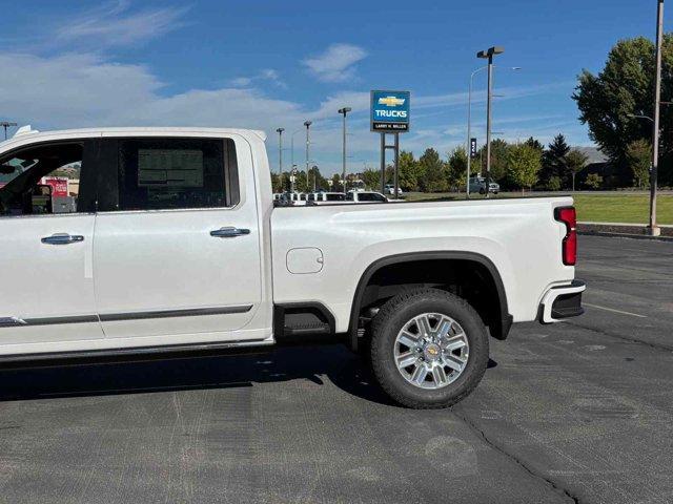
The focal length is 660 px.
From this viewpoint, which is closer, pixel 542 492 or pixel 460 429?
pixel 542 492

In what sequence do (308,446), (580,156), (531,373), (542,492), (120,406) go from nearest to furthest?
(542,492), (308,446), (120,406), (531,373), (580,156)

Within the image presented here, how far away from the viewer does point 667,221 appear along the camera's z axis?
32.7 metres

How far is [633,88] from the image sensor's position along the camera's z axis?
7194cm

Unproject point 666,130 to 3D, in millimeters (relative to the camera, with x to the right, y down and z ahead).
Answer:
(34464, -12697, 68875)

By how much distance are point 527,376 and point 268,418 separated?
2435mm

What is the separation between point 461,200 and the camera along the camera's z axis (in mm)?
5438

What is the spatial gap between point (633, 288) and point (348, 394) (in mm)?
7955

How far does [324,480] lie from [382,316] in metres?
1.42

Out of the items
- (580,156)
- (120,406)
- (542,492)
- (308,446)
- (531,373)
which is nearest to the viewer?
(542,492)

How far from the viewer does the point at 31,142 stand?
185 inches

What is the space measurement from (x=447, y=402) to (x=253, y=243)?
1.86 meters

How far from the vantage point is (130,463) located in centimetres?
399

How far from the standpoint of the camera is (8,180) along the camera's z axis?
4.85 metres

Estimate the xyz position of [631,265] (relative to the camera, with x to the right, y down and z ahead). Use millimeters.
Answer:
(6911, 308, 15438)

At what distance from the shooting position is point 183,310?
14.8 ft

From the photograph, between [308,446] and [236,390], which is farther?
[236,390]

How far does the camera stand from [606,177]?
7856cm

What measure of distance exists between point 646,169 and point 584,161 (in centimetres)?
1672

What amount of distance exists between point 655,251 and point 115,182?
18048 mm

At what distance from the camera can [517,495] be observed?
3.58 m

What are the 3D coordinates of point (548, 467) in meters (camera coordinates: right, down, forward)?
(1.26, 1.29, 3.92)

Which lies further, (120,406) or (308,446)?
(120,406)
